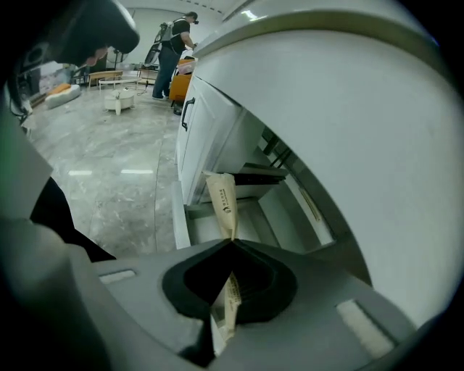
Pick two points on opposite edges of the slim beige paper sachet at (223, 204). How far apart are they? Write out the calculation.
Real size: about 2.6 cm
Endpoints: (213, 207), (236, 202)
Size in pixels = sqrt((236 - 213)^2 + (207 - 202)^2) = 24 px
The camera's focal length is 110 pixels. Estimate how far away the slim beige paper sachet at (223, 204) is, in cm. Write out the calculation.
Depth = focal length * real size / size in pixels = 110 * 2.6 / 24 = 11.9 cm
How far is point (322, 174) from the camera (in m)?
0.042
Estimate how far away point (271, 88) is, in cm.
6.1
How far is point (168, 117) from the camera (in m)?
1.239
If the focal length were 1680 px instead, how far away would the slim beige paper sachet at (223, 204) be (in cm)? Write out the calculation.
Depth = focal length * real size / size in pixels = 1680 * 2.6 / 24 = 182.0 cm
